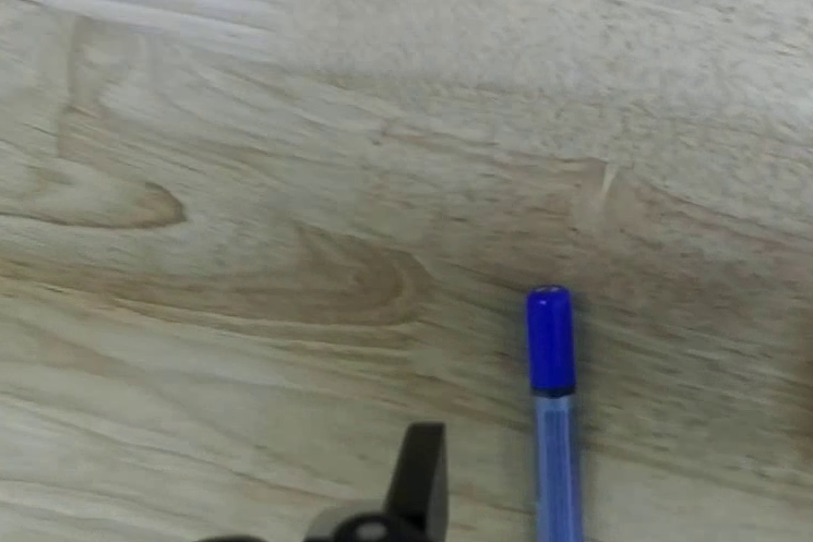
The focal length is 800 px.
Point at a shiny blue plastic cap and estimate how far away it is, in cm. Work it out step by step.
Pixel: (548, 299)
Edges: (547, 286), (553, 391)
Span in the image = √((553 − 547)² + (391 − 286)²) = 105 px
Physical span ≈ 3.9 cm
Distance from the camera = focal length × physical span ÷ span in the image = 800 × 3.9 ÷ 105 = 29.7 cm
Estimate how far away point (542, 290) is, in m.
0.294
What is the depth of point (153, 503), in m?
0.334
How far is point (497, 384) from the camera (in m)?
0.315
